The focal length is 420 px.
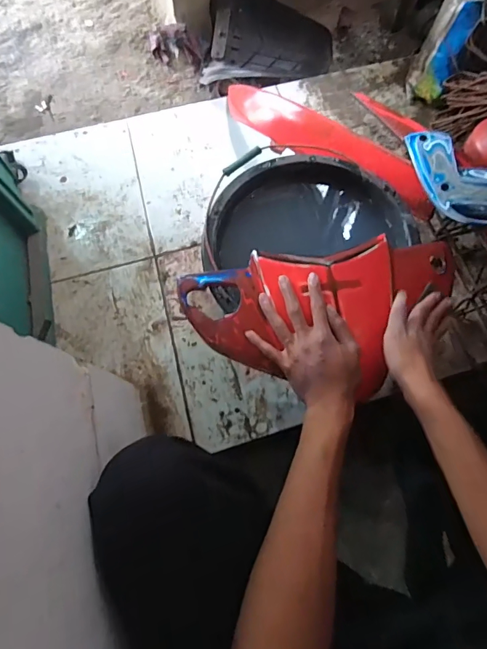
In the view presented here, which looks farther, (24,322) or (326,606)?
(24,322)

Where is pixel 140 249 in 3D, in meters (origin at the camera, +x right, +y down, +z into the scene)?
(-0.219, -0.169, 0.878)

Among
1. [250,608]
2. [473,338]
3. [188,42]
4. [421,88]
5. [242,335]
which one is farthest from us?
[188,42]

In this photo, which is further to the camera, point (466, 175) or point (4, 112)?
point (4, 112)

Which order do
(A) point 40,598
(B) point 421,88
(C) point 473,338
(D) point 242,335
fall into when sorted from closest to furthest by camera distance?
(A) point 40,598 < (D) point 242,335 < (C) point 473,338 < (B) point 421,88

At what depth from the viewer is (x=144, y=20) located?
113.4cm

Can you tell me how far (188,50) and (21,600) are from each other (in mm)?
1211

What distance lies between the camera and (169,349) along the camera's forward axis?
825 mm

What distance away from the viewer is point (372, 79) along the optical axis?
3.176ft

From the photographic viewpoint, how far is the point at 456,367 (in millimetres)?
798

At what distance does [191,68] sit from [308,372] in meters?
1.006

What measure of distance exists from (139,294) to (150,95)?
635 mm

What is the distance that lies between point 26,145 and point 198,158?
16.22 inches

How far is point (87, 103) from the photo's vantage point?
1.107 meters

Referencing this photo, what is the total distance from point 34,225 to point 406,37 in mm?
1054

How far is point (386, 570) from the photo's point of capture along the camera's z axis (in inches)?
29.19

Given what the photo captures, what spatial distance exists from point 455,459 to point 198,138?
0.821m

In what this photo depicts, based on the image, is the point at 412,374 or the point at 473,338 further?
the point at 473,338

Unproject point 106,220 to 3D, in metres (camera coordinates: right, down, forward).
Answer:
(-0.301, -0.239, 0.897)

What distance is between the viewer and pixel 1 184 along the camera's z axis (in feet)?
2.363

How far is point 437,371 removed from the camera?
79.8 centimetres

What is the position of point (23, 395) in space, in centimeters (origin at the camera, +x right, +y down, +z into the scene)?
(-17.0, 4.9, 34.7)

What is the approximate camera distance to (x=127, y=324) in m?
0.843
